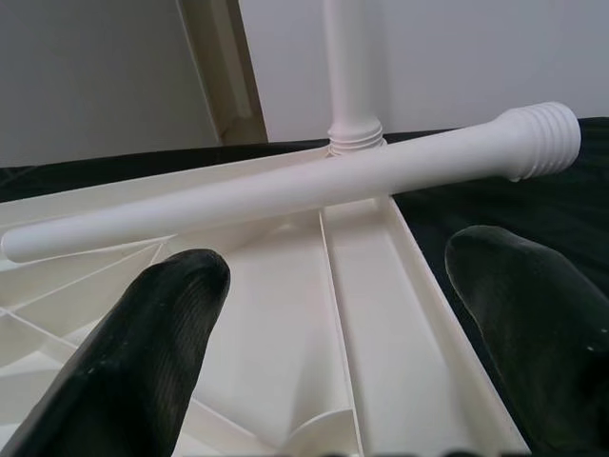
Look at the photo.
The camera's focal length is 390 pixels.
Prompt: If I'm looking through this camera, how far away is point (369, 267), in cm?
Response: ~25.2 centimetres.

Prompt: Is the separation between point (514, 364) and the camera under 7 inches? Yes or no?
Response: Yes.

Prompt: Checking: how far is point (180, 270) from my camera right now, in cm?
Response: ~7.8 centimetres.

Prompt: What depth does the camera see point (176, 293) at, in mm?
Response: ~72 millimetres.

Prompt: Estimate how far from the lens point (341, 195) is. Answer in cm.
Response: ~27.2 centimetres.

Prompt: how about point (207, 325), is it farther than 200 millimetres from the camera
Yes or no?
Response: No.

